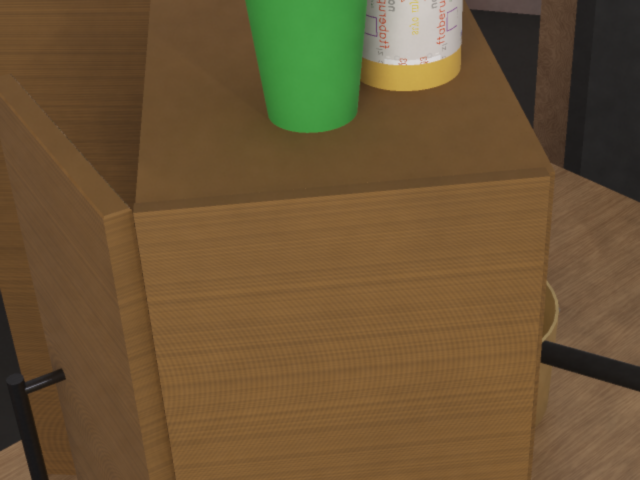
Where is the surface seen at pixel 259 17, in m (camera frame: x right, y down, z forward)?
(-0.029, -0.105, 0.545)

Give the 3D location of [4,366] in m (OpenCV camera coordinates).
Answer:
(-0.616, 0.247, 2.247)

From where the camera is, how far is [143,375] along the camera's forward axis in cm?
57.4

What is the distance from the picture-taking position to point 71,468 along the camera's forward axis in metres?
1.12

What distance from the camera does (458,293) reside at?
22.11 inches

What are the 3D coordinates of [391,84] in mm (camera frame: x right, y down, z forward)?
(38, -82, 609)

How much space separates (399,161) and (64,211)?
17.2 cm

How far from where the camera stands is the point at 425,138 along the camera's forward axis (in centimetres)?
56.6

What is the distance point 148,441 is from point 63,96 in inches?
15.11

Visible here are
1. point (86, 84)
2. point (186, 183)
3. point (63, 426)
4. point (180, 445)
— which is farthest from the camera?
point (63, 426)

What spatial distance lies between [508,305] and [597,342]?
73.4 cm

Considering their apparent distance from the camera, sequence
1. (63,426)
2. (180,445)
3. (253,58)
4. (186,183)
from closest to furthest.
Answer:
(186,183) < (180,445) < (253,58) < (63,426)

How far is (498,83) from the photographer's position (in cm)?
61.2

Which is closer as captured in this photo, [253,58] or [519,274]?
[519,274]

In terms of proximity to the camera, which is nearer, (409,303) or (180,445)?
(409,303)

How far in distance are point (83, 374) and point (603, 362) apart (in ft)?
1.78

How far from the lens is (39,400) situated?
107.8 cm

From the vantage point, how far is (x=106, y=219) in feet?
1.70

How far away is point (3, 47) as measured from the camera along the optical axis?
0.88 m

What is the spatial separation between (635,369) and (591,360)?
1.69 inches

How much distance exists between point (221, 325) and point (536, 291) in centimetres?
15.5

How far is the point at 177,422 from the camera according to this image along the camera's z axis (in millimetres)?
590

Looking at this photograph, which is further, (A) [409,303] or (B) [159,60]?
(B) [159,60]
